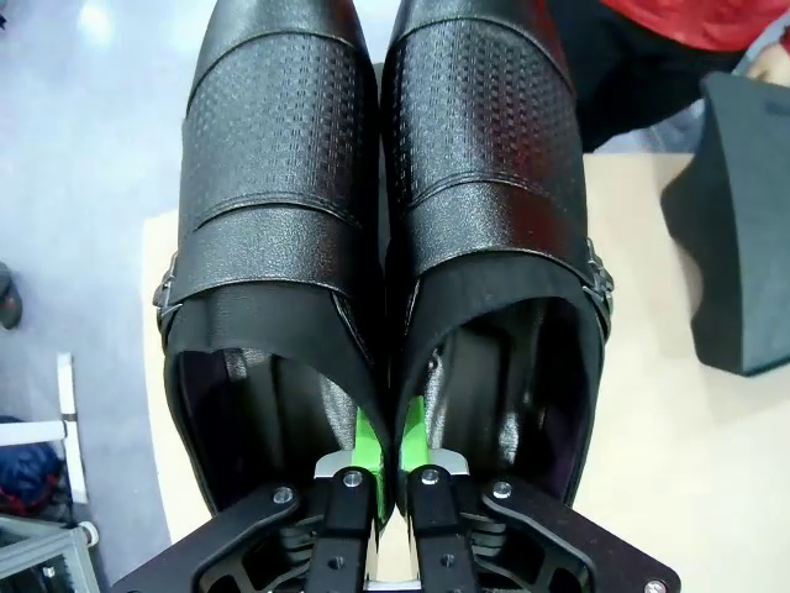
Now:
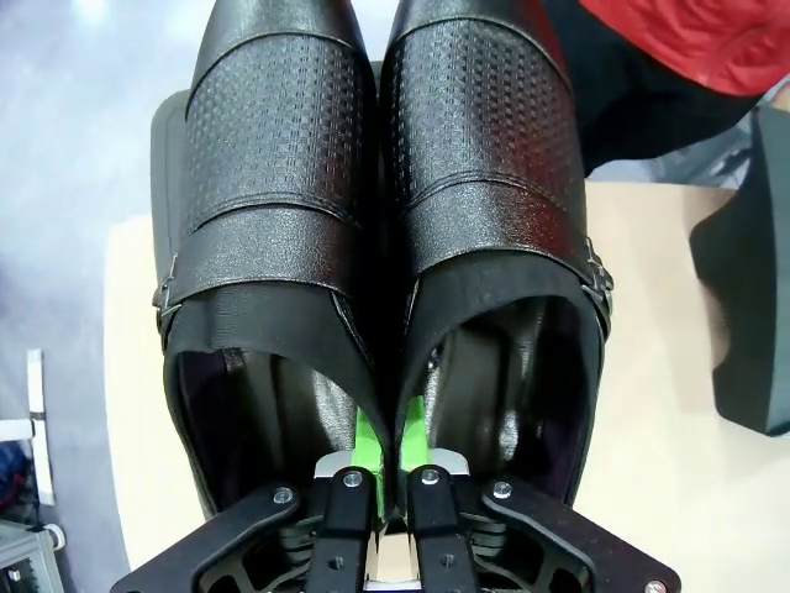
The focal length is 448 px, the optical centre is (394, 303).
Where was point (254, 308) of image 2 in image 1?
moved
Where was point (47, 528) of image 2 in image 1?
[81, 525]
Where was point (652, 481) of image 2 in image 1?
[637, 422]
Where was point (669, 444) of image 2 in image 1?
[651, 387]
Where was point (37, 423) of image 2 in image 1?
[69, 424]
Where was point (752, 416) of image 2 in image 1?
[729, 361]
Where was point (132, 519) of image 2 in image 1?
[169, 474]
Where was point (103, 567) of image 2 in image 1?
[136, 561]
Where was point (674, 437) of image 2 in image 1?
[656, 382]
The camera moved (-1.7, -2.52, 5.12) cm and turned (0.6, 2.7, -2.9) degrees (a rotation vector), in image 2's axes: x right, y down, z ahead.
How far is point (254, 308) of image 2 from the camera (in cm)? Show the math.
Same point in image 1: it moved, so can't triangulate
Depth by eye ~ 10.8 cm
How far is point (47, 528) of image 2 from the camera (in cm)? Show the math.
Same point in image 1: (81, 525)
Lens distortion: too large to triangulate
Depth by eye ~ 100.6 cm
